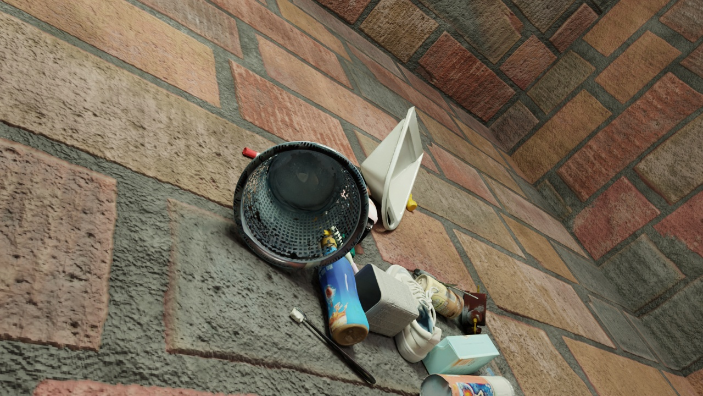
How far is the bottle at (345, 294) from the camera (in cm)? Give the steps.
Edges: (325, 230), (357, 343)
Real size across the line of sight ≈ 21.0 cm
Apparent size = sqrt((357 - 325)^2 + (343 - 230)^2) = 117 px
Focal length ≈ 500 px
Distance from the camera = focal length * real size / apparent size = 500 * 21.0 / 117 = 89.7 cm
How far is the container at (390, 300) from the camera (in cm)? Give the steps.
Edges: (369, 263), (393, 336)
Real size across the line of sight ≈ 14.2 cm
Apparent size = sqrt((393 - 369)^2 + (336 - 263)^2) = 77 px
Distance from the camera = focal length * real size / apparent size = 500 * 14.2 / 77 = 92.2 cm
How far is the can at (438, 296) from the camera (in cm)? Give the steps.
Edges: (415, 279), (461, 312)
Real size across the line of sight ≈ 12.8 cm
Apparent size = sqrt((461 - 415)^2 + (312 - 279)^2) = 57 px
Distance from the camera = focal length * real size / apparent size = 500 * 12.8 / 57 = 112.3 cm
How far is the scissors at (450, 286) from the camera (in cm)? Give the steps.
Edges: (413, 272), (474, 293)
Real size across the line of sight ≈ 14.9 cm
Apparent size = sqrt((474 - 413)^2 + (293 - 272)^2) = 65 px
Distance from the camera = focal length * real size / apparent size = 500 * 14.9 / 65 = 114.6 cm
